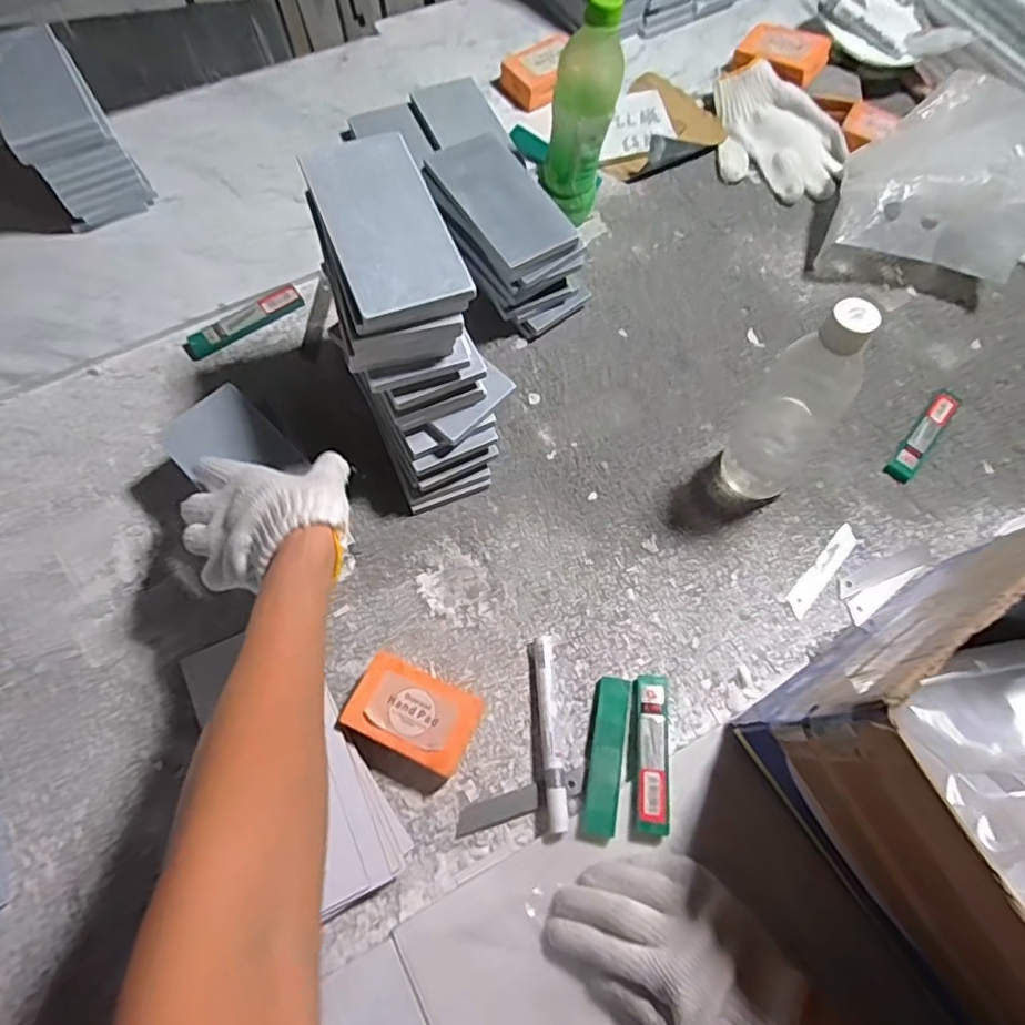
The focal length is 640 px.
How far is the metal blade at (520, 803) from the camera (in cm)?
48.5
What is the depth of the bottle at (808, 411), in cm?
51.5
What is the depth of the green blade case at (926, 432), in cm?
63.4
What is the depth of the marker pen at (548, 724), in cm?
49.5
